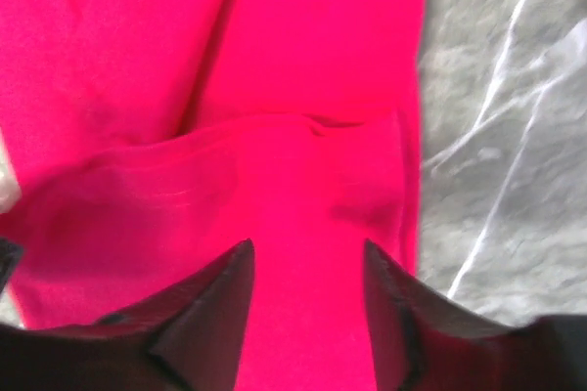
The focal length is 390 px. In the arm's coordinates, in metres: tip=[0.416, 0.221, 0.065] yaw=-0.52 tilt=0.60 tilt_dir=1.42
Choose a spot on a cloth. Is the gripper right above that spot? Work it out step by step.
Cloth: pixel (190, 114)
Going straight down, the gripper lands at: (330, 215)
Gap right in the image ~ -0.070 m
Gap up in the image ~ 0.046 m
Image right, in the arm's axes = (cos(yaw), sin(yaw)) = (cos(-0.52), sin(-0.52)) = (0.868, -0.497)
Image up, in the arm's axes = (-sin(yaw), cos(yaw)) = (0.497, 0.868)
Move = gap right * image right + gap up * image up = -0.070 * (0.868, -0.497) + 0.046 * (0.497, 0.868) = (-0.038, 0.075) m
Goal = tip + move = (0.416, 0.221) + (-0.038, 0.075) = (0.378, 0.296) m
Distance to move = sqrt((-0.038)**2 + 0.075**2) = 0.084 m
Lined up (within 0.02 m)? 0.084 >= 0.02, so no
